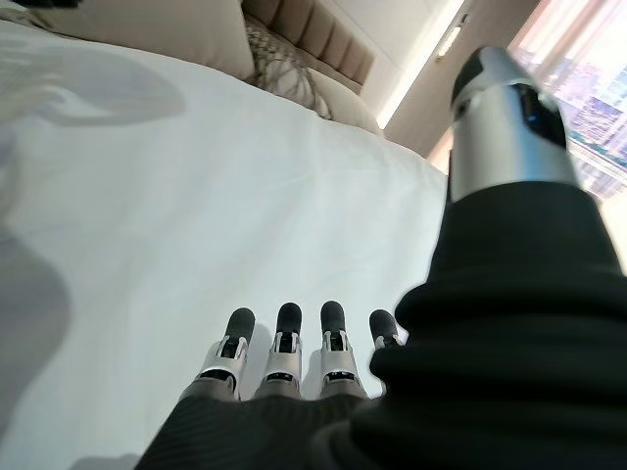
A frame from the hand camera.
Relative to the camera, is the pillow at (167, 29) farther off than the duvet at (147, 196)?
yes
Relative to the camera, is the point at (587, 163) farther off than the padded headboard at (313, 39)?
yes
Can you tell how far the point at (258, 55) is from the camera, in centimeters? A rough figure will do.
Somewhere near 98 cm.
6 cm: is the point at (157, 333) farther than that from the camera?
yes
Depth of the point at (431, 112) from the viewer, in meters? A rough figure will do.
2.47 m or so.
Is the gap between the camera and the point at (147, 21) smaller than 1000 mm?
yes
